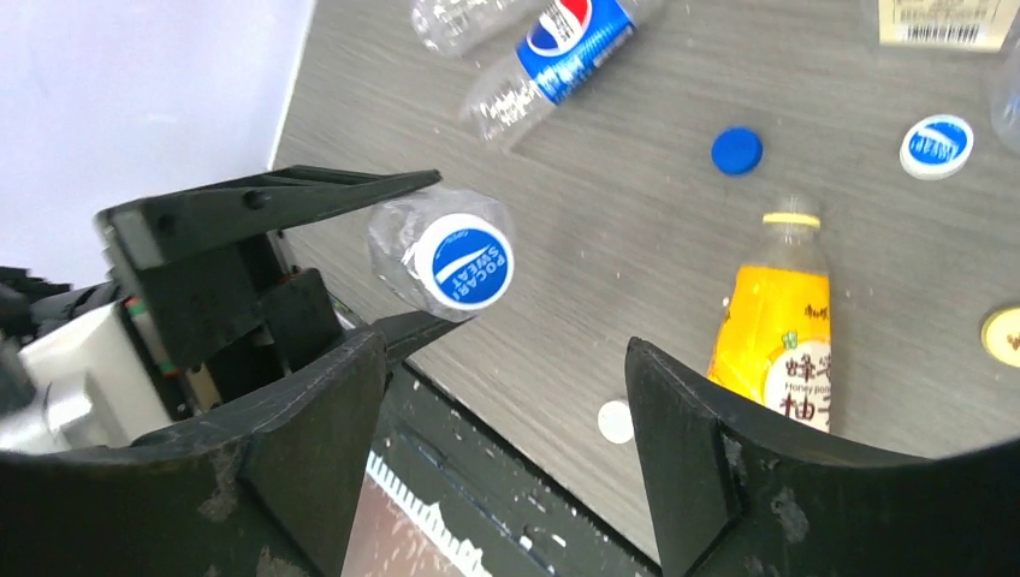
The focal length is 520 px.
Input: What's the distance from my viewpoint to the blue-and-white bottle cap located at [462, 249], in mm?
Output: Estimated at 166 mm.
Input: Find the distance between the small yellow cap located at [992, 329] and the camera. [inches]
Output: Close to 10.4 in.
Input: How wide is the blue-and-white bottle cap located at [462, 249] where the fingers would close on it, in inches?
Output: Around 1.3 in across.
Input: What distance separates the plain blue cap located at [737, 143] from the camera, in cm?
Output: Estimated at 33.4 cm.
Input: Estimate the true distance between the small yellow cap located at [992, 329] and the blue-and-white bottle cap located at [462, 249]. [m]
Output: Straight line: 0.281 m.
